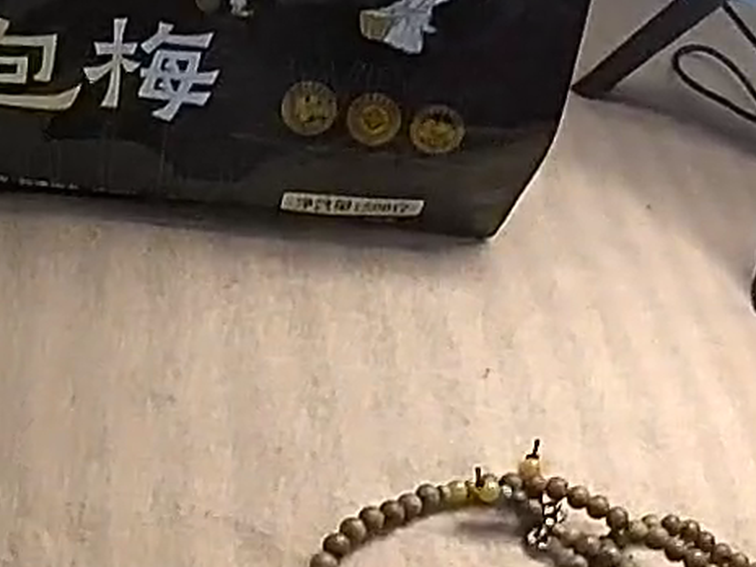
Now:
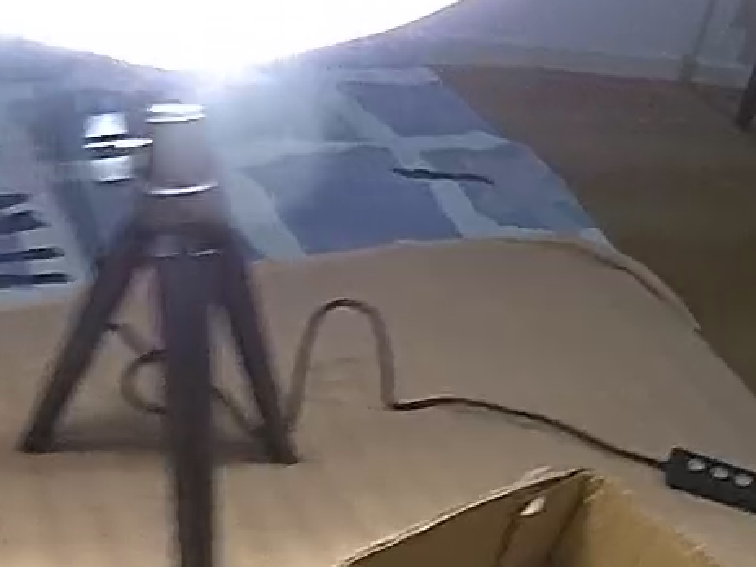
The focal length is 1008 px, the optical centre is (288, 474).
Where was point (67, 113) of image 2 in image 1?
out of view
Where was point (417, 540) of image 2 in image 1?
out of view
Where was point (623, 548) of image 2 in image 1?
out of view
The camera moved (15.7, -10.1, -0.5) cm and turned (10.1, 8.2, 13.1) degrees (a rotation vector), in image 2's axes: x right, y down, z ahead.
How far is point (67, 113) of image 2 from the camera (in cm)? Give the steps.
Same point in image 1: out of view, so can't triangulate
Depth by eye ~ 72.0 cm
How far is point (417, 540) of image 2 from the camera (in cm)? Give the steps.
Same point in image 1: out of view, so can't triangulate
Depth by eye ~ 35.5 cm
